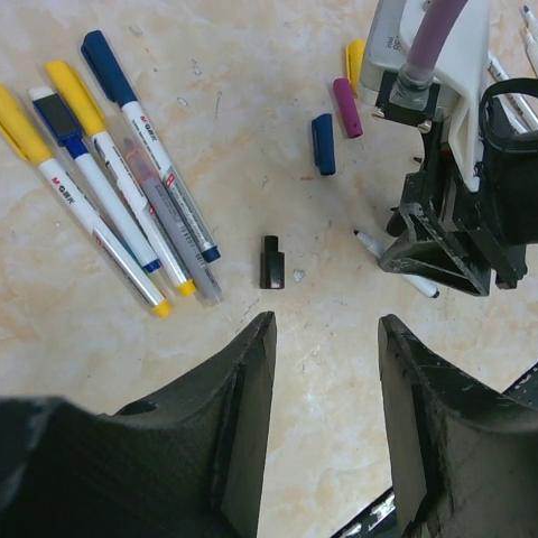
Question: How far the fingers are from the white pen near 0,107? No need to be exact. Tell me briefly.
Answer: The white pen near 0,107 sits 200 mm from the gripper's fingertips.

Question: How far the fingers are from the blue-capped pen near 49,105? No need to be exact. Tell me briefly.
Answer: The blue-capped pen near 49,105 sits 191 mm from the gripper's fingertips.

Question: How far the fingers are from the blue cap near 98,53? No need to be exact. Tell me briefly.
Answer: The blue cap near 98,53 sits 206 mm from the gripper's fingertips.

